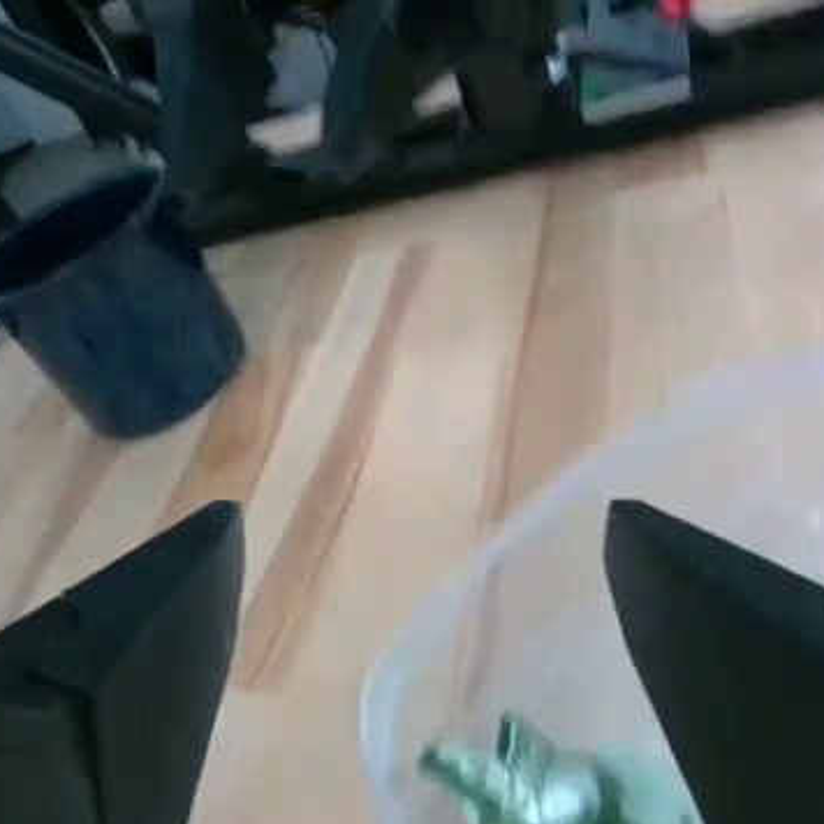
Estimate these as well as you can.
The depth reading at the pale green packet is 16.4 cm.
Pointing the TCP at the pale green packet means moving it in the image down.
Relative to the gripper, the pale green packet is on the right.
